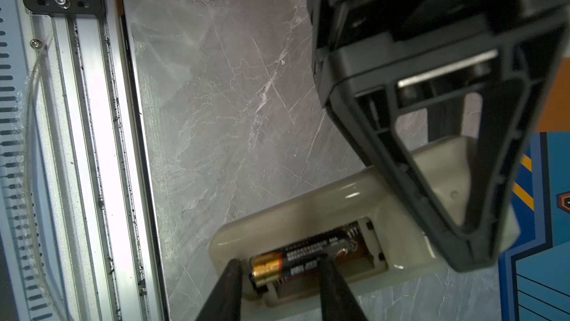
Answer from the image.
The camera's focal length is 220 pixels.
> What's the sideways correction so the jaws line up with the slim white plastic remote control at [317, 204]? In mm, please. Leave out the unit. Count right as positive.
16
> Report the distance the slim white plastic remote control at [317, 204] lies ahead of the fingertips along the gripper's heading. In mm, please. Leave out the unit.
14
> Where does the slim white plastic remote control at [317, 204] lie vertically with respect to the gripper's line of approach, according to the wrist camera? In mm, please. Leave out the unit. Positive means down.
-21
